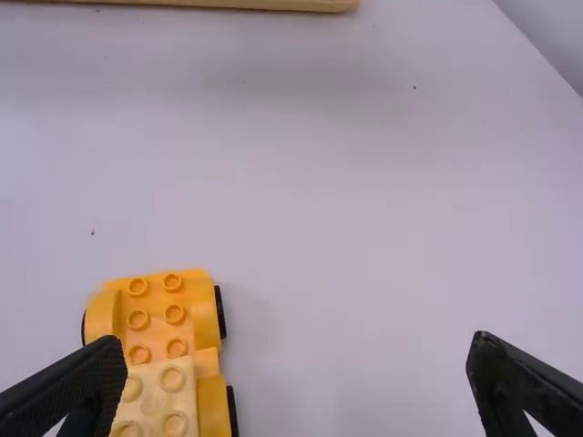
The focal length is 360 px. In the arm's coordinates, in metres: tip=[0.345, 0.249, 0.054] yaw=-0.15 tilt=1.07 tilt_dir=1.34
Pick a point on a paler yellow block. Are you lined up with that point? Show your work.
Paler yellow block: at (162, 401)
Going straight down, the gripper lands at: (268, 405)
Error right in the picture ≈ -0.042 m
Error up in the picture ≈ -0.004 m
Picture right, in the arm's axes = (cos(yaw), sin(yaw)) = (cos(-0.15), sin(-0.15)) = (0.989, -0.149)
Picture up, in the arm's axes = (-sin(yaw), cos(yaw)) = (0.149, 0.989)
Move = error right · picture right + error up · picture up = -0.042 · (0.989, -0.149) + (-0.004) · (0.149, 0.989) = (-0.042, 0.002) m
Goal = tip + move = (0.345, 0.249) + (-0.042, 0.002) = (0.303, 0.251) m
Distance to move = √((-0.042)² + 0.002²) = 0.042 m
Lined up (within 0.02 m)? 0.042 ≥ 0.02, so no
